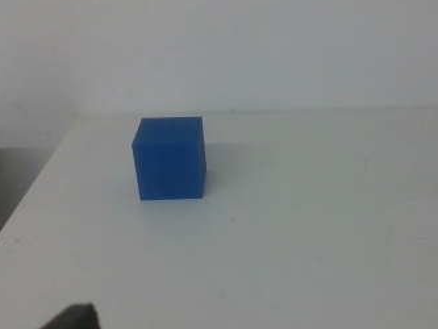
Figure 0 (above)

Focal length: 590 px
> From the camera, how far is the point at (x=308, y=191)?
49.5 centimetres
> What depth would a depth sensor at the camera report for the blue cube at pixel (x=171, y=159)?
48.0 centimetres
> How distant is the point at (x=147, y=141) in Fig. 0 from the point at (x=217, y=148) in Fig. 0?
12.0 centimetres
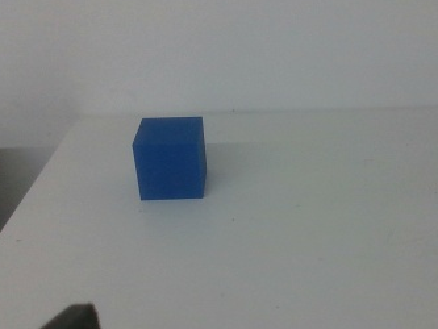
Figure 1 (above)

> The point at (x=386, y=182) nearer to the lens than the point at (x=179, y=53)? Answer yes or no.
Yes
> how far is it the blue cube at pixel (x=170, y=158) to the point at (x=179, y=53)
19.5 centimetres
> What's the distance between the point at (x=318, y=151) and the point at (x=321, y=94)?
10.7 centimetres
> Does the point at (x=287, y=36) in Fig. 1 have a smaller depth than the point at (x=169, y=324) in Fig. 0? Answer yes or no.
No
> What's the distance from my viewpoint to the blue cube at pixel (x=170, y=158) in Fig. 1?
47.9 centimetres
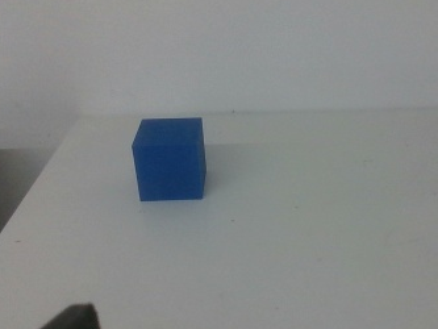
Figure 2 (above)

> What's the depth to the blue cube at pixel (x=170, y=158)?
47.9 centimetres
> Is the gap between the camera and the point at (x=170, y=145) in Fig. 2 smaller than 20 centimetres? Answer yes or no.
No
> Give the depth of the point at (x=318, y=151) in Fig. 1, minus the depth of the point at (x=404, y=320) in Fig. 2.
21.0 centimetres
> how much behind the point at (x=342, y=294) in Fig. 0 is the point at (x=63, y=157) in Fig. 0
22.1 centimetres
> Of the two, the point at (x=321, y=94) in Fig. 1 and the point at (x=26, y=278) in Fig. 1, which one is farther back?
The point at (x=321, y=94) in Fig. 1
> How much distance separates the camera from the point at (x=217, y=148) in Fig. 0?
58.6 centimetres
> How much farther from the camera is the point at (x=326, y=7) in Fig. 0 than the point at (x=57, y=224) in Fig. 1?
11.7 centimetres
